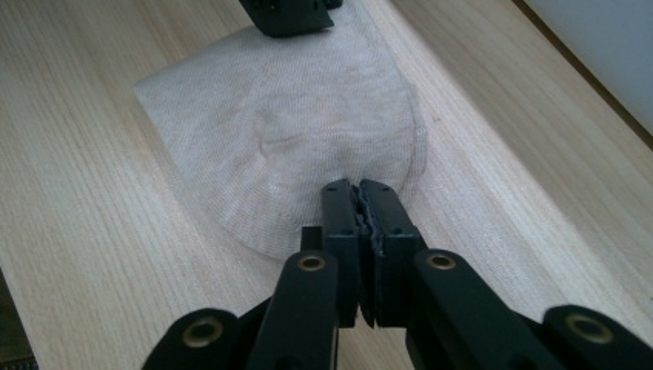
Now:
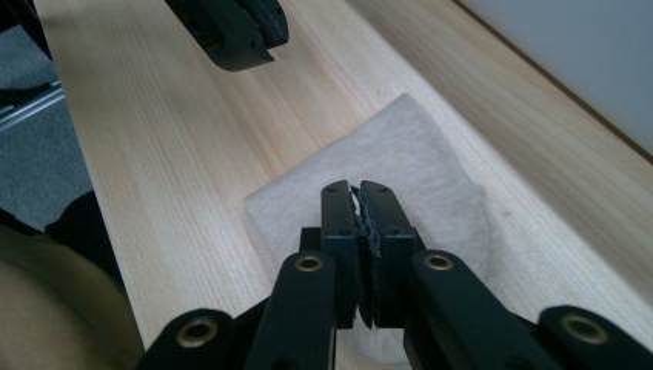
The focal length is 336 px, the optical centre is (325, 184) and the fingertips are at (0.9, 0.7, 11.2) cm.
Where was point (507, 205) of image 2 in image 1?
[438, 110]
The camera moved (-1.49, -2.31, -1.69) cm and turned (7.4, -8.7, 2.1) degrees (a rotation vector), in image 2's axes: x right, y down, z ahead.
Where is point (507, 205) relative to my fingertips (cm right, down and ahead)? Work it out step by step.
Match in image 1: (438, 110)
Lens distortion: small
With the camera's turn undone = (438, 110) rotated by (-7.4, 8.7, -2.1) degrees = (493, 146)
Shift in y = 146 - 205 = -59 px
Pixels from centre = 146 - 184 = -38 px
Depth = (focal length * move down - pixels from centre * move ahead) / shift = (336 * (-2.31) - (-38) * (-1.69)) / (-59) = (-776.16 - 64.22) / (-59) = -840.38 / (-59) = 14.2 cm
Right of the camera = (x - centre x) * depth / focal length = (507 - 325) * 14.2 / 336 = 7.7 cm
Down from the camera = (y - centre y) * depth / focal length = (205 - 184) * 14.2 / 336 = 0.9 cm
Offset = (right, down, depth) - fingertips = (7.7, 0.9, 14.2) - (0.9, 0.7, 11.2) = (6.8, 0.2, 3.0) cm
Between the fingers? no
